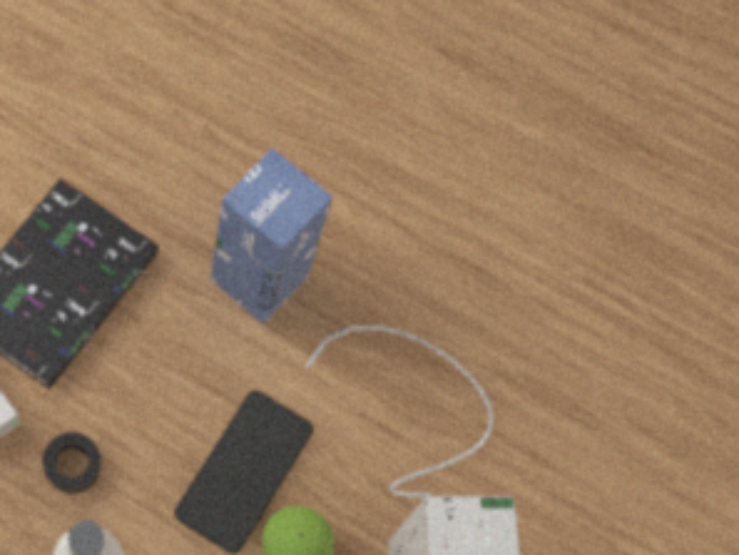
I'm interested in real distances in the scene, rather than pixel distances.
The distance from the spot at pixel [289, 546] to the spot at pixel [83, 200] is 0.4 m.
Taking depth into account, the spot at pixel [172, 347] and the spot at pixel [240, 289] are 0.1 m apart.
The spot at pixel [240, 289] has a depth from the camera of 1.5 m.
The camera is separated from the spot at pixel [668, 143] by 1.7 m.
